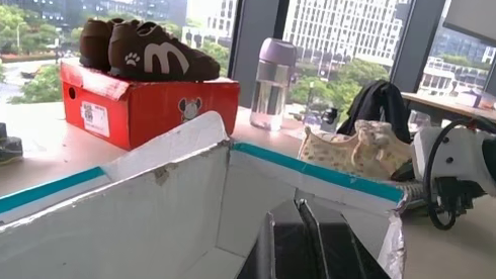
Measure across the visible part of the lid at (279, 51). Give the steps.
Actual size ≈ 6.4 cm
Edge pixels: (261, 47), (295, 56)
Size in the image = √((295 - 261)² + (56 - 47)²) = 35 px
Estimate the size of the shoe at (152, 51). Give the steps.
Actual size ≈ 12.4 cm
Edge pixels: (108, 51), (200, 51)
Size in the image = 200 - 108 = 92 px
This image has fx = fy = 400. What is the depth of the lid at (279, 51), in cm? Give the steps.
Distance = focal length × actual size / size in the image = 400 × 6.4 / 35 = 73.1 cm
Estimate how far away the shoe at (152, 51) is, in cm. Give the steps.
Distance = focal length × actual size / size in the image = 400 × 12.4 / 92 = 53.9 cm
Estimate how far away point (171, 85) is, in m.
0.514
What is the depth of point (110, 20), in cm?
50.2
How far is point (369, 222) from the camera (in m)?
0.281
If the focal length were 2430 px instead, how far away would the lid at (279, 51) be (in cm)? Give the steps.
Distance = focal length × actual size / size in the image = 2430 × 6.4 / 35 = 444.3 cm
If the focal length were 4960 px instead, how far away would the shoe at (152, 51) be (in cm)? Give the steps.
Distance = focal length × actual size / size in the image = 4960 × 12.4 / 92 = 668.5 cm
